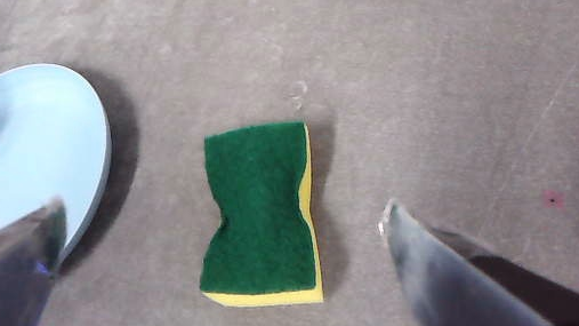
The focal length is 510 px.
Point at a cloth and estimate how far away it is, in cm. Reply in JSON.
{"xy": [259, 209], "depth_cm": 29.3}
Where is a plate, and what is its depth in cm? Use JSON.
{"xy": [2, 167], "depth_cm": 42.7}
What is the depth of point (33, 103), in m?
0.45
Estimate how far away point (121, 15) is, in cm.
46.8
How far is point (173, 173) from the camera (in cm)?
37.0
